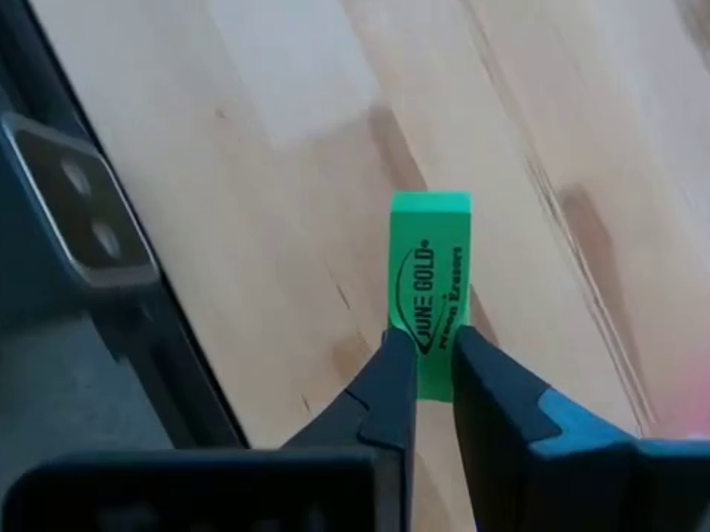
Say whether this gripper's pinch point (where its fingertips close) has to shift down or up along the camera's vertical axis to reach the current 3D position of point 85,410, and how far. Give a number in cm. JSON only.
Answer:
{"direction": "down", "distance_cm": 20.6}

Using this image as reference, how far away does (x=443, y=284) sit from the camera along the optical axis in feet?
0.318

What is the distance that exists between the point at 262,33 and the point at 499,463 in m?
0.157

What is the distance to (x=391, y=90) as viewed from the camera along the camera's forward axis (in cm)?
17.1

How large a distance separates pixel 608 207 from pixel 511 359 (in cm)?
12.0

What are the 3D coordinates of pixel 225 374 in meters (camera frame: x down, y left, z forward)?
(0.037, 0.043, 0.164)

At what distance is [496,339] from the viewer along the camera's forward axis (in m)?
0.170

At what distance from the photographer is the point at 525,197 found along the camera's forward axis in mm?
173

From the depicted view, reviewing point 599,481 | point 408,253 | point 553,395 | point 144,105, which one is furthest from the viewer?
point 144,105

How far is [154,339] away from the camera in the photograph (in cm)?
16.1

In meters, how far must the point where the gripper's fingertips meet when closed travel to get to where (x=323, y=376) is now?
0.067

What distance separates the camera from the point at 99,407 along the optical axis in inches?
29.84

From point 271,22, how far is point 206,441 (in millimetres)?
144

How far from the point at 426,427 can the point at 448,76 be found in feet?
0.416

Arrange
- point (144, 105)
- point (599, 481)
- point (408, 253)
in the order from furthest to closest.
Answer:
point (144, 105), point (408, 253), point (599, 481)

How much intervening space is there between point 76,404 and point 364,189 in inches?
31.28

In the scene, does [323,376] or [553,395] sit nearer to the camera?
[553,395]

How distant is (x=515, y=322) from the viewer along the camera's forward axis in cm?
17.1

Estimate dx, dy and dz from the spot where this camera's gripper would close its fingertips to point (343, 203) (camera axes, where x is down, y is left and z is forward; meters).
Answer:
(-0.041, 0.022, 0.061)

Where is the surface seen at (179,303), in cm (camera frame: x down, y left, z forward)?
(1.3, 5.8, 16.4)

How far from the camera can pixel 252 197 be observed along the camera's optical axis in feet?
0.547

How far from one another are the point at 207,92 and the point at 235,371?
0.313 ft

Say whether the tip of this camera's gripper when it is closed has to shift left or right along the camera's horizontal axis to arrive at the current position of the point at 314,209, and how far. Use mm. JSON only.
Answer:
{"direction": "left", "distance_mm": 32}

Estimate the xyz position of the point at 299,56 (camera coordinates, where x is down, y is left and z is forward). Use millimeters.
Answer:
(-73, 19, 169)

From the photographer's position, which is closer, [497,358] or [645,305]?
[497,358]

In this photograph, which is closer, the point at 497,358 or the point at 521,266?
the point at 497,358

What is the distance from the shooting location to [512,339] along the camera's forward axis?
6.72 inches
